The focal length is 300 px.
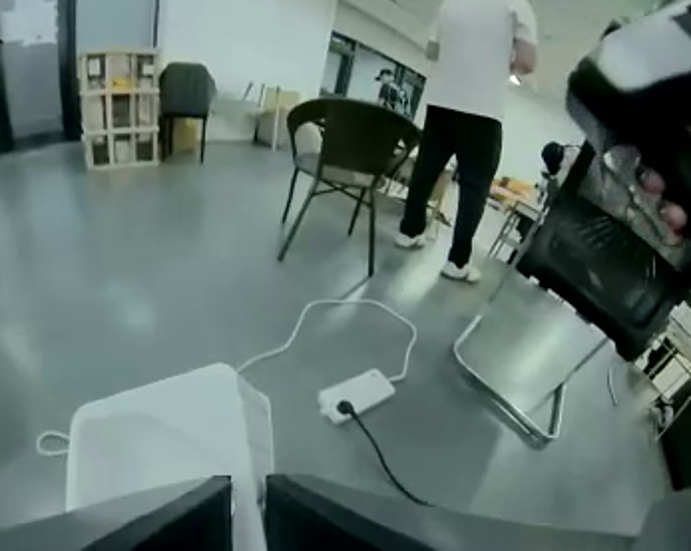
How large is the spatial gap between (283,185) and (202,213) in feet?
2.993

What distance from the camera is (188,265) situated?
1.070 meters

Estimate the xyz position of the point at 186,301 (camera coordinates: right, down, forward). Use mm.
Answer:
(-515, 74, 895)

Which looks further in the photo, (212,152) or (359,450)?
(212,152)

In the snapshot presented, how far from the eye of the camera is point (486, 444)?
0.844 meters

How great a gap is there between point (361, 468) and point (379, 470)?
0.048m

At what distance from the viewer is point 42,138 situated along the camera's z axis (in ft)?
6.831

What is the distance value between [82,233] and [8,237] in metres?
0.387

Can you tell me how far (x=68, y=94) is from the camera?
7.011 ft

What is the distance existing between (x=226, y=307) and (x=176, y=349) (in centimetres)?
24.9

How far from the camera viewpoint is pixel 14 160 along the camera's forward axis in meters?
1.679

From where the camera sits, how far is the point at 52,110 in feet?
6.785

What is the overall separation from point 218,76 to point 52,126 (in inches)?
76.74

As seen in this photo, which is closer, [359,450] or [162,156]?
[359,450]

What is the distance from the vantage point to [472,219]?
5.308 feet

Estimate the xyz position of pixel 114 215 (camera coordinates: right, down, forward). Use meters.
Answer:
(-1.129, -0.357, 1.242)

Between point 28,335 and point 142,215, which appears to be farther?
point 142,215

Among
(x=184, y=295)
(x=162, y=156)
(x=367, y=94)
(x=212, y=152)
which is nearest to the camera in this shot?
(x=184, y=295)

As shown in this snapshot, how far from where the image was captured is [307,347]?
3.000ft

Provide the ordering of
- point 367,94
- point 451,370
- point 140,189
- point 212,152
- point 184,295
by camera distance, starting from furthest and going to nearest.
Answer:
point 367,94 → point 212,152 → point 140,189 → point 451,370 → point 184,295

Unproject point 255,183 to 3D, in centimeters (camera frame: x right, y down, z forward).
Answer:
(-62.5, -69.2, 216.3)

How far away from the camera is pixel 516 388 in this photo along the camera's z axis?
3.705ft

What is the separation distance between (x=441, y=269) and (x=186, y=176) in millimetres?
1817
